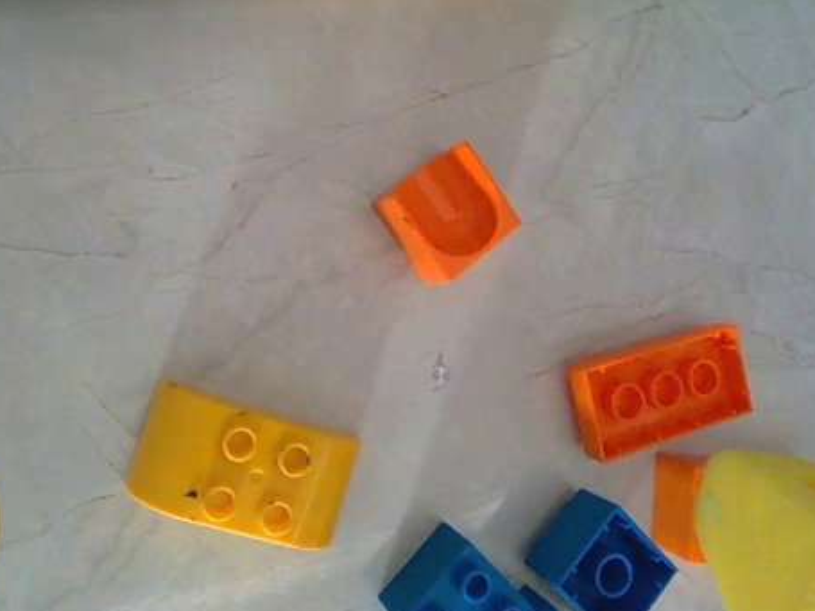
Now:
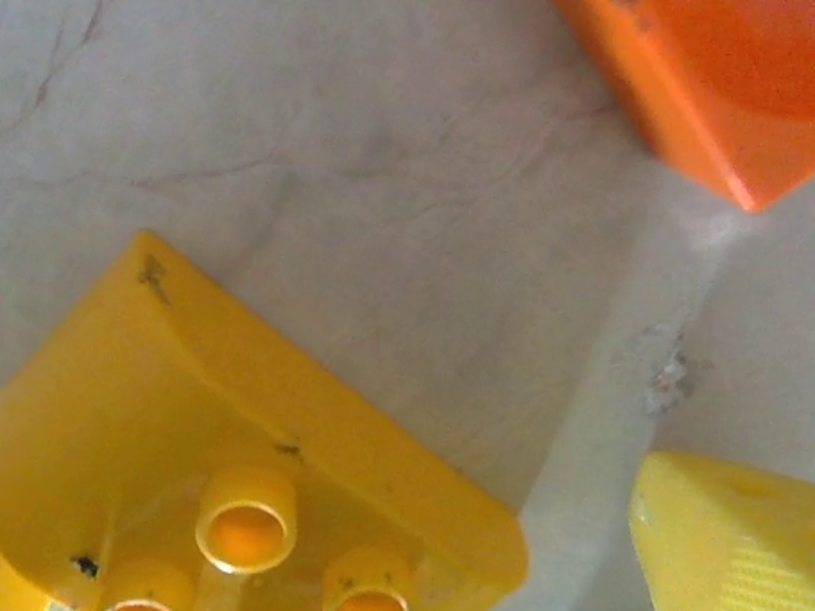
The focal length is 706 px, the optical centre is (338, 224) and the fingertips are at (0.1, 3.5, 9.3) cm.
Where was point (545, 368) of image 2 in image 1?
[392, 366]
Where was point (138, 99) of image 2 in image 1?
[252, 248]
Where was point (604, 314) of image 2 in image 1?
[412, 343]
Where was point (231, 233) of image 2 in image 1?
[279, 301]
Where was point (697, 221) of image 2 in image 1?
[440, 305]
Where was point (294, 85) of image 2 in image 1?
[306, 248]
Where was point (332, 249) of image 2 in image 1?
[314, 310]
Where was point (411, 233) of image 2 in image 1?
[342, 305]
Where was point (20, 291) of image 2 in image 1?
[196, 321]
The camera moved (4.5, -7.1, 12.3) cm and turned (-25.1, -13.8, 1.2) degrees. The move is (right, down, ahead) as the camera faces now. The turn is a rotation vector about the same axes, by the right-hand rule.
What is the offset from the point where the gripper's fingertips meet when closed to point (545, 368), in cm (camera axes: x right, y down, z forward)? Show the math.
Same point in image 1: (392, 366)
Lens distortion: small
Corrected for the turn = (392, 366) rotated by (25.1, 13.8, -1.2) degrees = (574, 46)
Disparity in y = 46 - 368 = -322 px
Pixels from centre = 46 - 224 = -178 px
Depth = (focal length · move down - pixels from centre · move ahead) / disparity = (706 · (-7.1) - (-178) · 12.3) / (-322) = (-5012.6 - (-2189.4)) / (-322) = -2823.2 / (-322) = 8.8 cm
Right of the camera = (x - centre x) · depth / focal length = (545 - 338) · 8.8 / 706 = 2.6 cm
Down from the camera = (y - centre y) · depth / focal length = (368 - 224) · 8.8 / 706 = 1.8 cm
Offset = (right, down, depth) - fingertips = (2.6, 1.8, 8.8) - (0.1, 3.5, 9.3) = (2.5, -1.7, -0.5) cm
Between the fingers? maybe
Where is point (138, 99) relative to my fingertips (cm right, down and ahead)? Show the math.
Same point in image 1: (252, 248)
Lens distortion: small
Corrected for the turn = (252, 248) rotated by (25.1, 13.8, -1.2) degrees = (423, -79)
Disparity in x = 423 - 138 = 285 px
Pixels from centre = 423 - 338 = 85 px
Depth = (focal length · move right - pixels from centre · move ahead) / disparity = (706 · 4.5 - 85 · 12.3) / 285 = (3177 - 1045.5) / 285 = 2131.5 / 285 = 7.5 cm
Right of the camera = (x - centre x) · depth / focal length = (138 - 338) · 7.5 / 706 = -2.1 cm
Down from the camera = (y - centre y) · depth / focal length = (99 - 224) · 7.5 / 706 = -1.3 cm
Offset = (right, down, depth) - fingertips = (-2.1, -1.3, 7.5) - (0.1, 3.5, 9.3) = (-2.2, -4.8, -1.8) cm
Between the fingers? no
